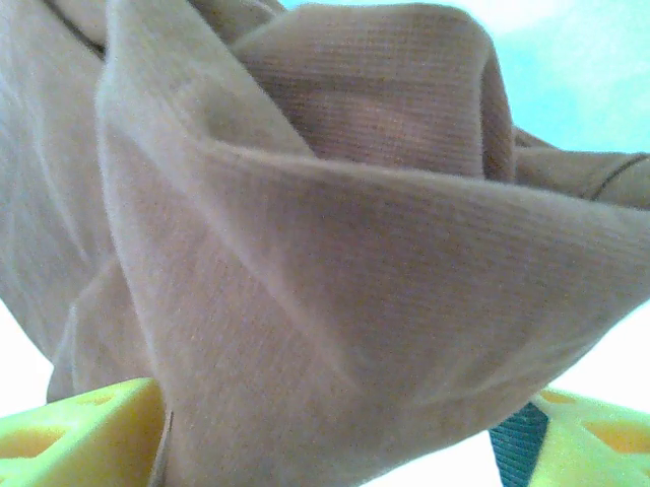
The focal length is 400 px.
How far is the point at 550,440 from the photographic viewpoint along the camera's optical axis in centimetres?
6.9

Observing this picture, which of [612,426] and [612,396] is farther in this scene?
[612,396]

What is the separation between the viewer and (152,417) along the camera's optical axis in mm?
87

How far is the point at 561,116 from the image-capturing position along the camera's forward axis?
11.0 centimetres

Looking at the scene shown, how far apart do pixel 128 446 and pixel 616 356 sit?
0.435 ft

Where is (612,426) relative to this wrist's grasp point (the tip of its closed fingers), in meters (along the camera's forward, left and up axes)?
(-0.023, -0.051, 0.003)

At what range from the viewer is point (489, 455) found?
14.7 cm

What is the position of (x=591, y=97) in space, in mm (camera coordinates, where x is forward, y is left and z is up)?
(106, -71, 40)

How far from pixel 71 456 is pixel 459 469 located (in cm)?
14.1

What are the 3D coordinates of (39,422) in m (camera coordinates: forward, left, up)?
(0.070, 0.051, -0.031)

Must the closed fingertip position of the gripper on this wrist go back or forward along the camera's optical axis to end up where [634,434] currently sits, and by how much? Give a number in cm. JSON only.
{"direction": "back", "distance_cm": 2.4}

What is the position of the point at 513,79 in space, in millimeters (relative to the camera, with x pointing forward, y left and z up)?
(113, -54, 48)

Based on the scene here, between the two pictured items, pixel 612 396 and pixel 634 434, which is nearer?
pixel 634 434

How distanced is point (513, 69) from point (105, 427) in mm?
131

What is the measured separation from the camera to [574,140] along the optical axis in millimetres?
110

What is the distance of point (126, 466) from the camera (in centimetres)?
7.8

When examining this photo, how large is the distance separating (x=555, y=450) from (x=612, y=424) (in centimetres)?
1.3

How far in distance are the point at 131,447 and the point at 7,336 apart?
0.315 meters

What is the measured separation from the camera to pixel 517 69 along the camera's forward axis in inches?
4.41

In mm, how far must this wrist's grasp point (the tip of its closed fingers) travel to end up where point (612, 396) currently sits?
93

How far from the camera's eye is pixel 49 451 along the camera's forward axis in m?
0.061

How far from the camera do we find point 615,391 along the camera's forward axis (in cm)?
12.1
